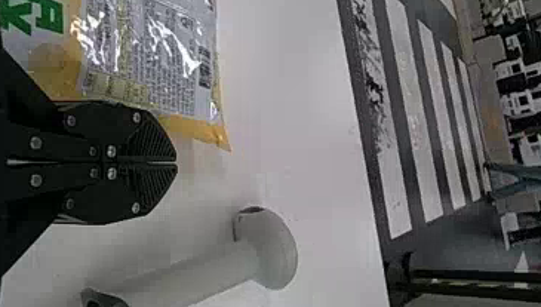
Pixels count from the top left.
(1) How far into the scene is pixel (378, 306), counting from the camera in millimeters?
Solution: 474 mm
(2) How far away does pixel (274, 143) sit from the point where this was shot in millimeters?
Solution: 376 mm
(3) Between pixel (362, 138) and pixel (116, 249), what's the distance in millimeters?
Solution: 2094 mm
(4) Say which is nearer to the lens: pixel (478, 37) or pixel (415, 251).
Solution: Pixel (415, 251)
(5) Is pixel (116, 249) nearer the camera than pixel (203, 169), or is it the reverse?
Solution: Pixel (116, 249)
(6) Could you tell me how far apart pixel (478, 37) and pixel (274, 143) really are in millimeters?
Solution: 6771 mm
